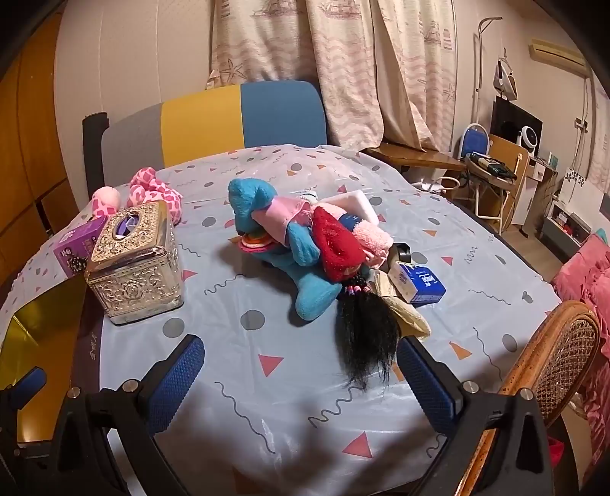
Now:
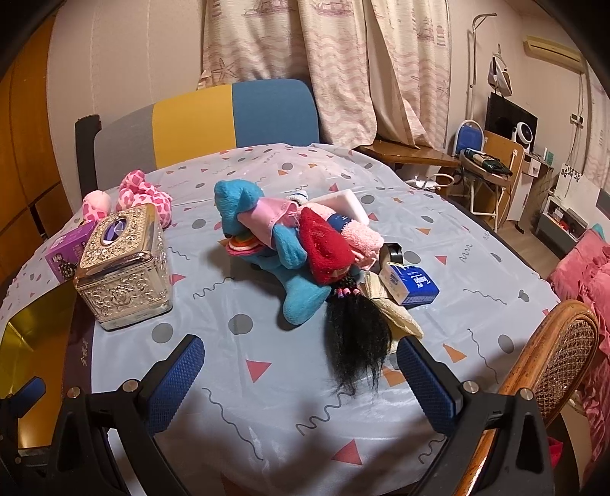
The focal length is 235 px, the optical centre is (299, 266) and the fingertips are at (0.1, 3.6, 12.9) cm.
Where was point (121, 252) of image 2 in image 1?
[134, 246]
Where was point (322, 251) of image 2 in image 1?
[335, 249]
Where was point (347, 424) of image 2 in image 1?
[358, 417]
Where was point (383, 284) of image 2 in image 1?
[392, 283]
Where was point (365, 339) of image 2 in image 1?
[375, 335]
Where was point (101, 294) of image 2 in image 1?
[113, 288]
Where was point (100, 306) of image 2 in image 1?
[111, 300]
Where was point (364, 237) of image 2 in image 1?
[374, 237]
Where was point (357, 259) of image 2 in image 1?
[368, 258]
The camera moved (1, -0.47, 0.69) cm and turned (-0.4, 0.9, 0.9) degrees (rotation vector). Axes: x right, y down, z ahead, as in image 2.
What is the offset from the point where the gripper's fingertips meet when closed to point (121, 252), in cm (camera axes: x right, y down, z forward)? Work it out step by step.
In image 1: (134, 246)
Lens distortion: too large to triangulate
Estimated depth ≈ 21.4 cm
Right of the camera ≈ -20.7 cm
Down from the camera ≈ -1.6 cm
From the fingertips = (right, down, depth) − fingertips = (-20.7, -1.6, 21.4) − (0.1, 3.6, 12.9) = (-20.8, -5.2, 8.5) cm
Between the fingers? no
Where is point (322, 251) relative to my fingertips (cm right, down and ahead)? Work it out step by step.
In image 1: (335, 249)
Lens distortion: small
Corrected for the turn = (335, 249) rotated by (0.4, -0.9, -0.9) degrees = (331, 247)
Parallax in x = 331 − 322 = 9 px, too small to triangulate
Estimated depth ≈ 24.8 cm
Right of the camera = (x − centre x) × depth / focal length = (322 − 299) × 24.8 / 235 = 2.4 cm
Down from the camera = (y − centre y) × depth / focal length = (251 − 266) × 24.8 / 235 = -1.6 cm
From the fingertips = (right, down, depth) − fingertips = (2.4, -1.6, 24.8) − (0.1, 3.6, 12.9) = (2.3, -5.2, 11.9) cm
Between the fingers? no
